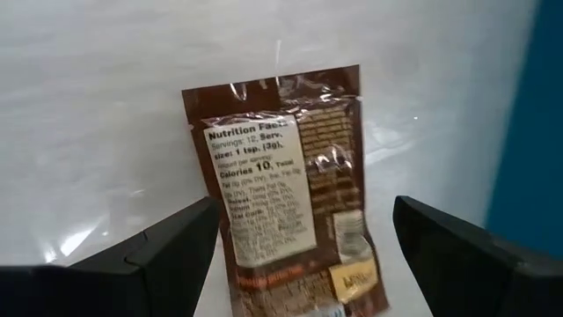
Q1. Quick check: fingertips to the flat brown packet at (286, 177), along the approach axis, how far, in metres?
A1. ~0.019 metres.

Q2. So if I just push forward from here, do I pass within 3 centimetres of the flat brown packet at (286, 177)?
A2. Yes.

